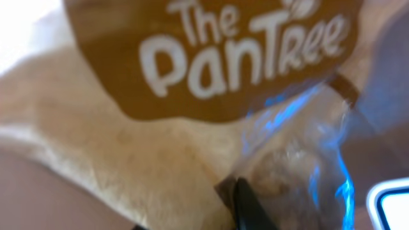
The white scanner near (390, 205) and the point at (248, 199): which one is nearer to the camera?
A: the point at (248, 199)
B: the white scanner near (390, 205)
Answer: A
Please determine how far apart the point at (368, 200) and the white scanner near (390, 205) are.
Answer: 1.8 cm
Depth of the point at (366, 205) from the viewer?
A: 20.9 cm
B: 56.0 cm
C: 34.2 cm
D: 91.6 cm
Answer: A
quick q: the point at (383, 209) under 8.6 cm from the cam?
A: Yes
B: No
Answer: B
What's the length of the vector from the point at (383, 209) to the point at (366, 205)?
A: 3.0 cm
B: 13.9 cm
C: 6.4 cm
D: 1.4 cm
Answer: D
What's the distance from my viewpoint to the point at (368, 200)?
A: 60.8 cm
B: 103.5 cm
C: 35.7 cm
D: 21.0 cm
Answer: D
